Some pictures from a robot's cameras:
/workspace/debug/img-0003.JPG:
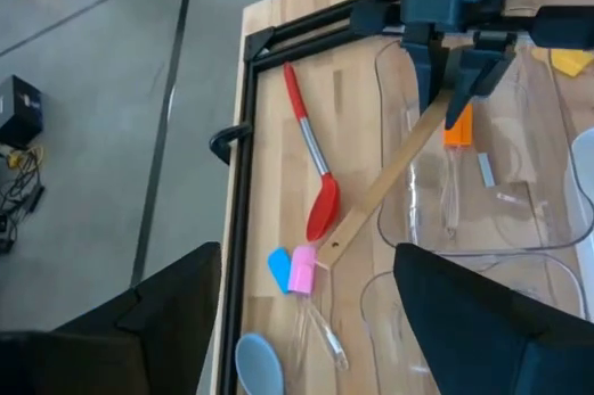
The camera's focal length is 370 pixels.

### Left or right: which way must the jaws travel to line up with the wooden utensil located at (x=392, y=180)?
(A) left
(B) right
(B)

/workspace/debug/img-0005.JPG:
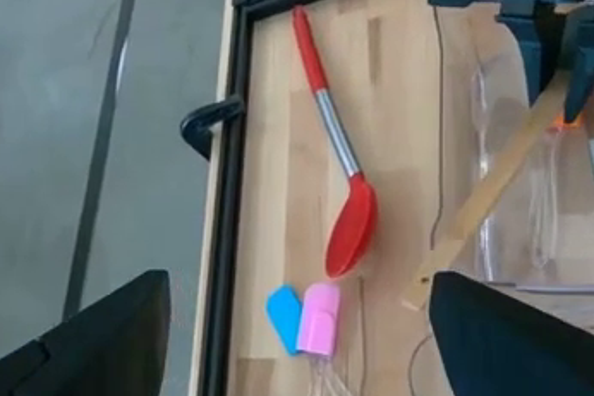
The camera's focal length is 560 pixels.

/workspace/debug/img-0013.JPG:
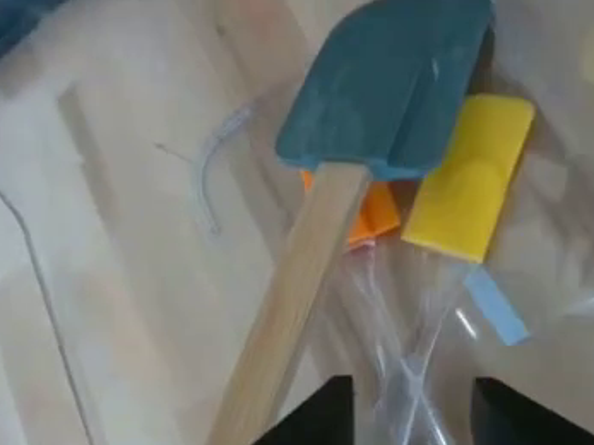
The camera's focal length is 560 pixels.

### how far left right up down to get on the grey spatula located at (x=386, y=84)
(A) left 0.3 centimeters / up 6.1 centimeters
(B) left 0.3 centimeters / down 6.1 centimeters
(A)

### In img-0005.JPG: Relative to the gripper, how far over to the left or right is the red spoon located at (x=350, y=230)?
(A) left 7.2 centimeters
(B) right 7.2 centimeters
(B)

